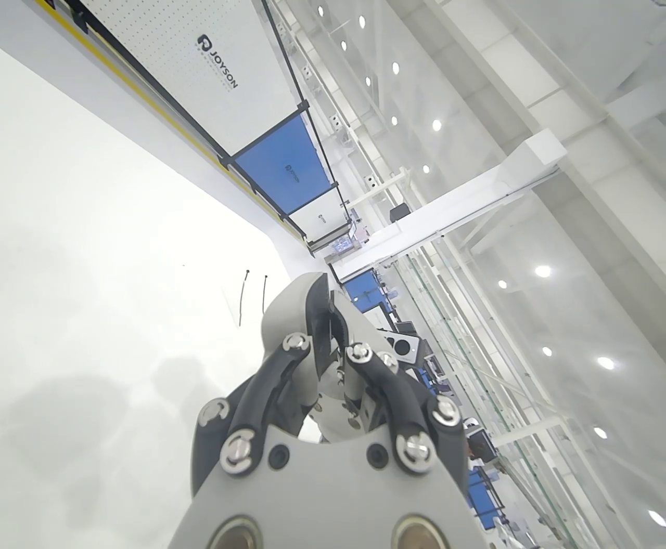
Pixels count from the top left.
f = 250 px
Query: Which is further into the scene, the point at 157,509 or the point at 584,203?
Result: point at 584,203
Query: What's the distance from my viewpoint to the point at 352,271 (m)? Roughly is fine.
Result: 3.9
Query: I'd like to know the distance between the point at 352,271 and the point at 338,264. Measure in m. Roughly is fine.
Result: 0.3
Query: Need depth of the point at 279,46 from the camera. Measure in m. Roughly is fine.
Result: 1.5
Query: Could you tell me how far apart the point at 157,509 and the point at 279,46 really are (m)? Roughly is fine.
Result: 2.3
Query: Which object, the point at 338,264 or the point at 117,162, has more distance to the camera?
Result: point at 338,264
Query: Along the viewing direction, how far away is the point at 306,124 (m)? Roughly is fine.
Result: 2.1
